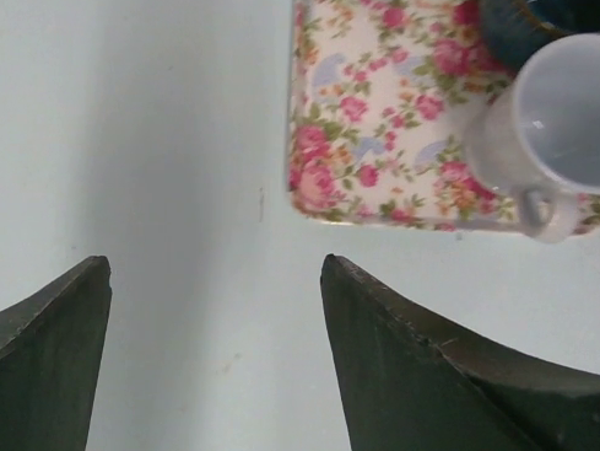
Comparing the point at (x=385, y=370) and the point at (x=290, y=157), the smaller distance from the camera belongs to the point at (x=385, y=370).
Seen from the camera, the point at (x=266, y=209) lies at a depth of 380 mm.
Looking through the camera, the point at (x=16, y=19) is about 380 mm away.
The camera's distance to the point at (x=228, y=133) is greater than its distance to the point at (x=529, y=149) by 89 mm.
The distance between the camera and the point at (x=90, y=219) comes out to 368 mm.
